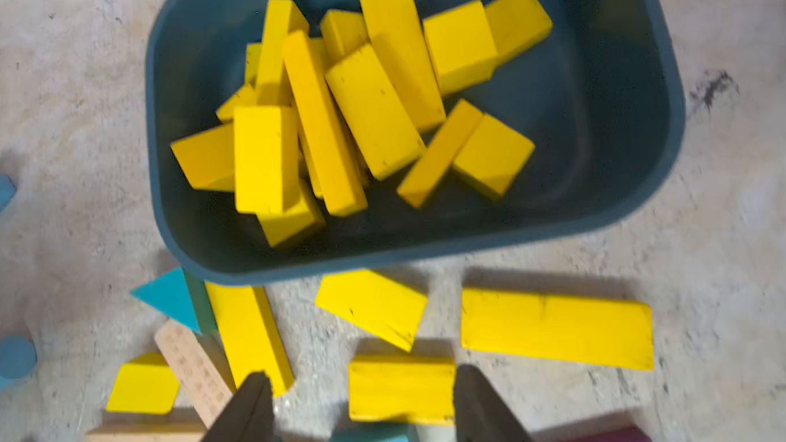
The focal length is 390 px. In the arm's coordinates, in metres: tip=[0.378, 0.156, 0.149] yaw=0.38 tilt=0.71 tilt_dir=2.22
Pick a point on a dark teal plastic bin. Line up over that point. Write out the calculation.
Dark teal plastic bin: pixel (639, 22)
Spot straight below the gripper: (409, 330)
Offset right in the image ≈ 0.107 m
Offset up in the image ≈ 0.128 m
Image right, in the arm's axes = (cos(yaw), sin(yaw)) = (cos(0.38), sin(0.38)) = (0.929, 0.371)
Image up, in the arm's axes = (-sin(yaw), cos(yaw)) = (-0.371, 0.929)
Move = offset right × image right + offset up × image up = 0.107 × (0.929, 0.371) + 0.128 × (-0.371, 0.929) = (0.052, 0.159) m
New position = tip + move = (0.378, 0.156) + (0.052, 0.159) = (0.430, 0.315) m
Distance to move = √(0.052² + 0.159²) = 0.167 m
Already lined up (within 0.02 m)? 0.167 ≥ 0.02, so no
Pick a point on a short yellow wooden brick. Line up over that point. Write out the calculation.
Short yellow wooden brick: pixel (399, 389)
Spot straight below the gripper: (409, 330)
Offset right in the image ≈ -0.006 m
Offset up in the image ≈ -0.029 m
Image right, in the arm's axes = (cos(yaw), sin(yaw)) = (cos(0.38), sin(0.38)) = (0.929, 0.371)
Image up, in the arm's axes = (-sin(yaw), cos(yaw)) = (-0.371, 0.929)
Move = offset right × image right + offset up × image up = -0.006 × (0.929, 0.371) + (-0.029) × (-0.371, 0.929) = (0.005, -0.029) m
New position = tip + move = (0.378, 0.156) + (0.005, -0.029) = (0.383, 0.127) m
Distance to move = √(0.005² + (-0.029)²) = 0.029 m
Already lined up (within 0.02 m)? 0.029 ≥ 0.02, so no
